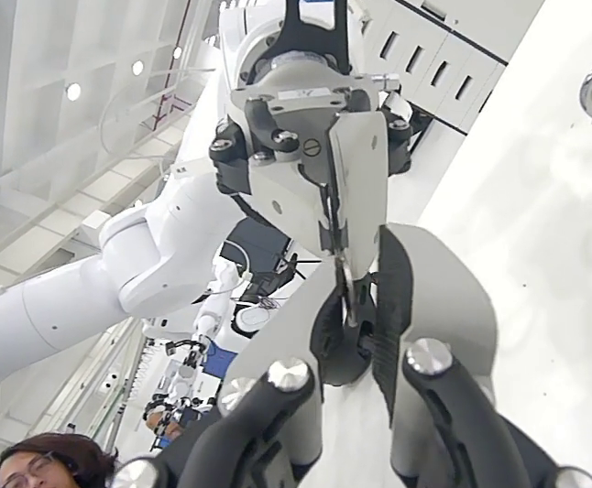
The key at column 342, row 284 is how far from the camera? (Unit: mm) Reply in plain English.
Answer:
From where the picture was taken, the key at column 342, row 284 is about 118mm away.
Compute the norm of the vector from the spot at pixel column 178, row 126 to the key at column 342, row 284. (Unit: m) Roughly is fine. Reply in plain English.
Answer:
Going straight from the spot at pixel column 178, row 126 to the key at column 342, row 284 covers 6.75m.
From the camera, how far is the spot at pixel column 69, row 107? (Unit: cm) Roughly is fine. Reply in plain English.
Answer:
Looking through the camera, the spot at pixel column 69, row 107 is about 490cm away.
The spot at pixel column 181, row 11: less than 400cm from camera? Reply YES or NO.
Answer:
NO
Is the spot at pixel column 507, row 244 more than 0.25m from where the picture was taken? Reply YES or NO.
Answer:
YES
